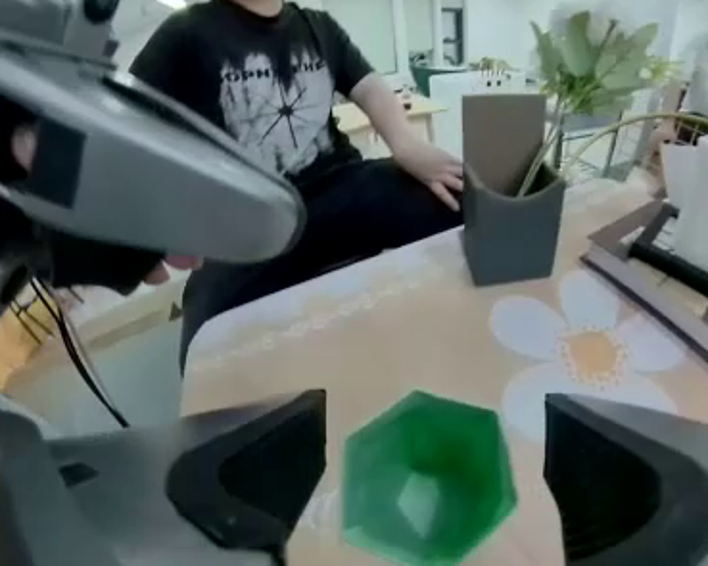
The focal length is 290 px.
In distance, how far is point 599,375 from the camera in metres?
0.162

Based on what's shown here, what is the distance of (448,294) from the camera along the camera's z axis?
26.3 centimetres

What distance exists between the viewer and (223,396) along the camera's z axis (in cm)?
24.8

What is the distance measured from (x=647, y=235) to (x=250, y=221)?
0.321 meters

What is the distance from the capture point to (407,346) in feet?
0.779

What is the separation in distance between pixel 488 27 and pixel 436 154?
500.5 cm

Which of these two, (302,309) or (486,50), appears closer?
(302,309)

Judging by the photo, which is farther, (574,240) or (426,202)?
(426,202)

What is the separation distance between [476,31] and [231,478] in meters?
5.476

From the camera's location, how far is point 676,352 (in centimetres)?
14.1

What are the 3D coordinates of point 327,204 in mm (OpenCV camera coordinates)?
(-60, -164, 605)

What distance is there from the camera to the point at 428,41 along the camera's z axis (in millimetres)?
3637

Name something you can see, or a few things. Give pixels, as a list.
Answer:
- green hexagonal cup [428, 488]

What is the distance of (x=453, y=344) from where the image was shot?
0.737 feet

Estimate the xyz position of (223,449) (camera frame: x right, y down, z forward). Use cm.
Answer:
(-2.9, 3.6, 5.9)

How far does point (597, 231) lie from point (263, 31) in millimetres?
673

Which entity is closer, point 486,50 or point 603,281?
point 603,281

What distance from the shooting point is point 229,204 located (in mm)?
77
